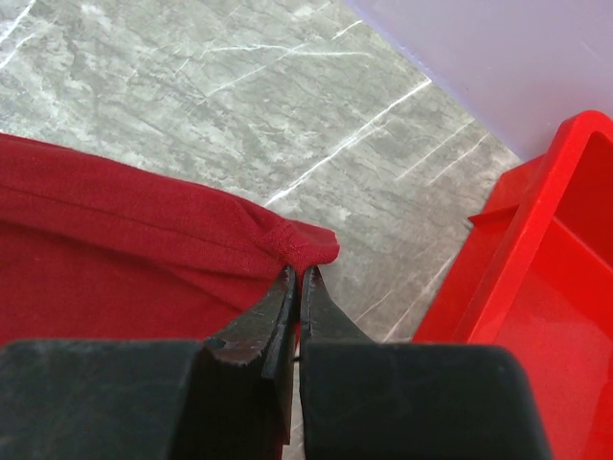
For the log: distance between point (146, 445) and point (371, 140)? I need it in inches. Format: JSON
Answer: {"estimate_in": 10.0}
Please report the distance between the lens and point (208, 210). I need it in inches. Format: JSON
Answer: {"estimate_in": 7.7}
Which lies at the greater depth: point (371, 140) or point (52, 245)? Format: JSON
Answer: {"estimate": "point (371, 140)"}
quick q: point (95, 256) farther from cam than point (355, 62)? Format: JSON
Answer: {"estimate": false}
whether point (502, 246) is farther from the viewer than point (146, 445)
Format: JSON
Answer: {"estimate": true}
